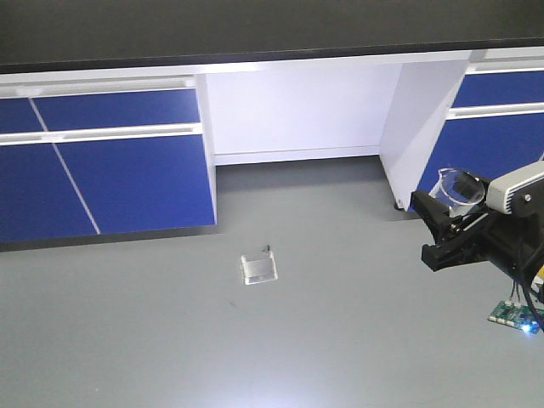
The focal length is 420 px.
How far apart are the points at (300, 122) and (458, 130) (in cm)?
58.4
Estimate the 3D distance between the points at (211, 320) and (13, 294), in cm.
66.8
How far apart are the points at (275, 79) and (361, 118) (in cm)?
38.7
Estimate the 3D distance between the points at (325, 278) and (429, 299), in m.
0.353
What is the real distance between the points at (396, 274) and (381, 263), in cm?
6.1
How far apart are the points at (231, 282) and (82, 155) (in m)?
0.624
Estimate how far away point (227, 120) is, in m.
1.566
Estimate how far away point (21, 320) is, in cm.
135.3
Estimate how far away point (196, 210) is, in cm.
139.3
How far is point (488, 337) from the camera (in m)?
1.305
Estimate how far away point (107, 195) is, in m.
1.313
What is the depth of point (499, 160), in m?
1.356
